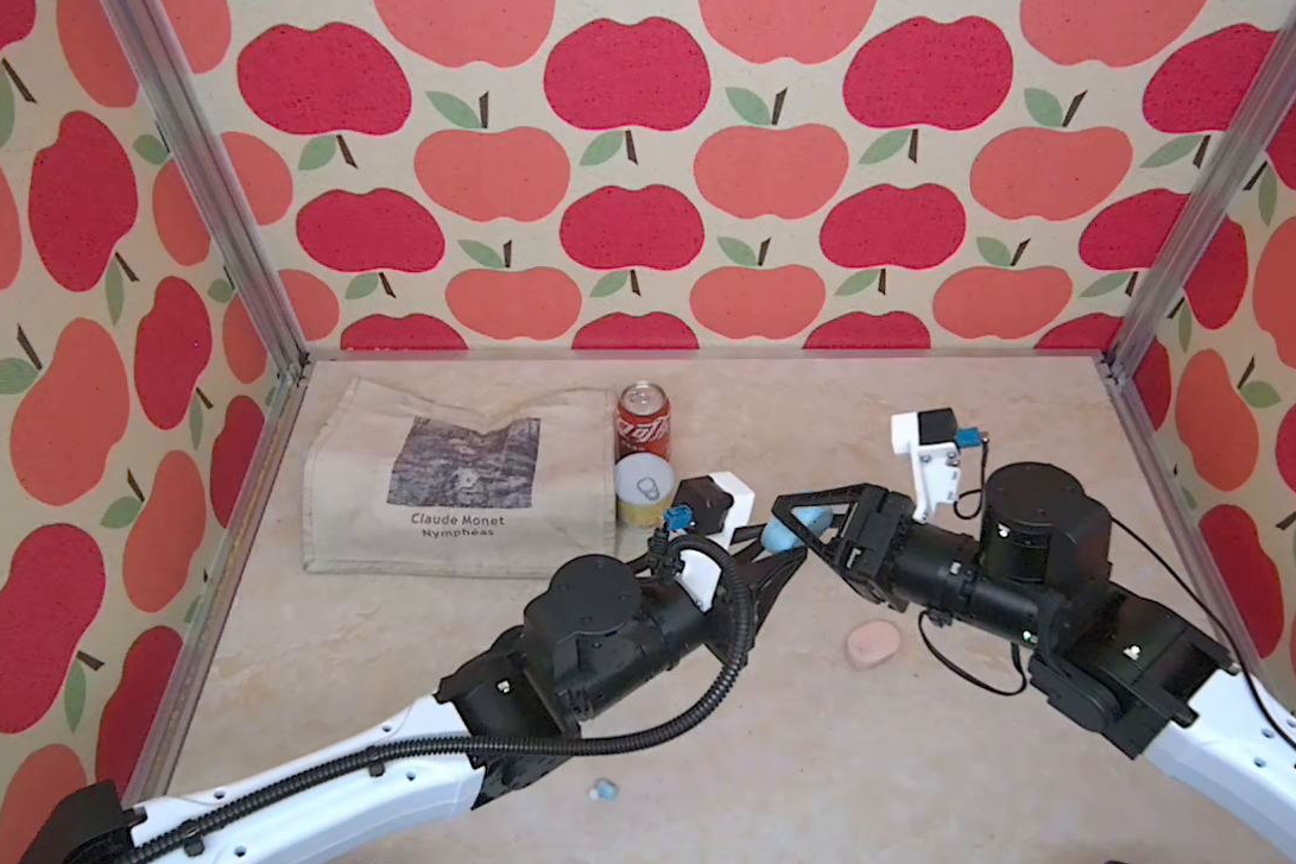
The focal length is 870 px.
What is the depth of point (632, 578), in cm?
54.1
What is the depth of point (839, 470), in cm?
111.1
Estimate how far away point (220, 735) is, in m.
0.90
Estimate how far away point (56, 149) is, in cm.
80.3
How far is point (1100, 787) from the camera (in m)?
0.86
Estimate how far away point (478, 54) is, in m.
0.96
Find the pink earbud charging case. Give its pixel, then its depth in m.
(868, 644), 0.928 m
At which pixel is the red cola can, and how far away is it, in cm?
(645, 424), 103.0 cm
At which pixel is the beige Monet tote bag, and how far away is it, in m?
(399, 480), 0.993 m
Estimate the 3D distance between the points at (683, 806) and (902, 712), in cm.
24.8
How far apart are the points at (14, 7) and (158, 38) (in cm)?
16.5
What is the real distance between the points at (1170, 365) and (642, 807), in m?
0.90
